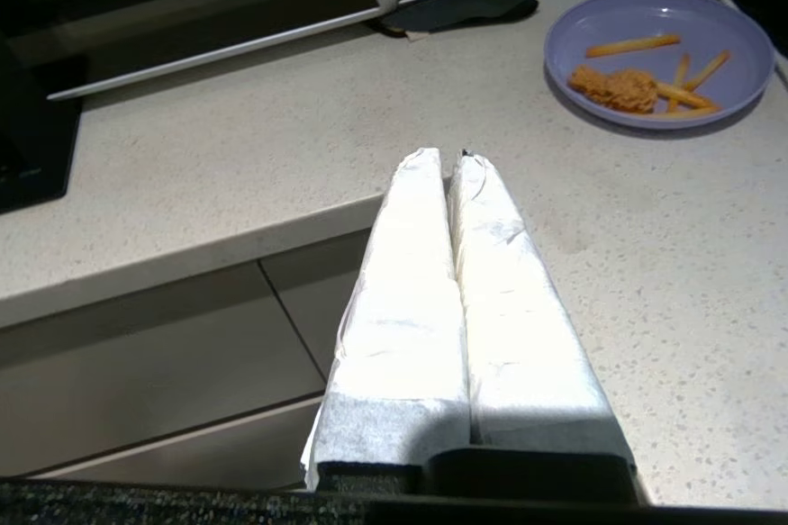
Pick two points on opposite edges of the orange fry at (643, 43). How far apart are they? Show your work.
True size: about 9.2 cm
Edges: (585, 53), (679, 37)
Apparent size = sqrt((679 - 585)^2 + (53 - 37)^2) = 95 px
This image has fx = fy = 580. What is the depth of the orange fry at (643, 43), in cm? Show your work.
Depth = focal length * true size / apparent size = 580 * 9.2 / 95 = 56.2 cm
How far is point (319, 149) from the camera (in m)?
0.554
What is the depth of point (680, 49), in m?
0.548
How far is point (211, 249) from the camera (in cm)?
50.9
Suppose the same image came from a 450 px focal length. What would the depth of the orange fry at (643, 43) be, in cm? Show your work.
Depth = focal length * true size / apparent size = 450 * 9.2 / 95 = 43.6 cm
